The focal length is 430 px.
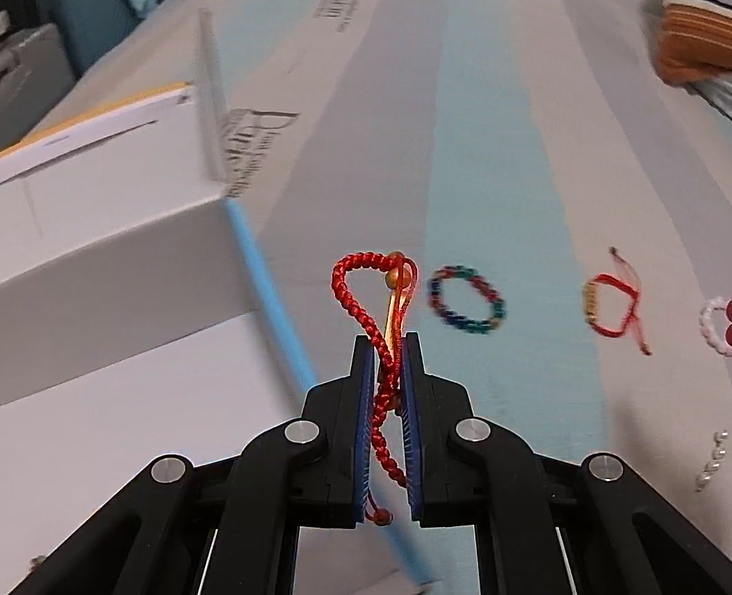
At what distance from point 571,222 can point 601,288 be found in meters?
0.09

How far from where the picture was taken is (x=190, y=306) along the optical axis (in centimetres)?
29.6

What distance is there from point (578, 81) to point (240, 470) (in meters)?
0.77

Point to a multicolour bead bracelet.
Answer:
[466,301]

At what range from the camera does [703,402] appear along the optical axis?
273mm

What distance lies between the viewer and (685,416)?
269 millimetres

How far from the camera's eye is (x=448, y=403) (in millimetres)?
92

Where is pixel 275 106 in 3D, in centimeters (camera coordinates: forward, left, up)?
(53.8, 12.7, 26.0)

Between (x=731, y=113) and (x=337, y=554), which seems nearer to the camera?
(x=337, y=554)

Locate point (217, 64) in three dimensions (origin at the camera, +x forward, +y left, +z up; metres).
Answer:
(0.616, 0.258, 0.387)

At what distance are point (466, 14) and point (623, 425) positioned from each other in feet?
2.74

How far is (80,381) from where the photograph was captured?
290mm

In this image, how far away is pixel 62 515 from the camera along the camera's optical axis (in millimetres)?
228

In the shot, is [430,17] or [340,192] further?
[430,17]

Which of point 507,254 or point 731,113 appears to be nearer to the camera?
point 507,254

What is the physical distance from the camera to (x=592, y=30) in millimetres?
725

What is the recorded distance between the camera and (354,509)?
0.07 metres

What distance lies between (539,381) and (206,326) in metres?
0.26

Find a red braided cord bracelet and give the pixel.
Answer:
(363, 311)

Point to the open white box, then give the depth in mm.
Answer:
[60,322], 243 mm

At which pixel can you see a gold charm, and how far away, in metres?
(613, 304), 0.334 metres
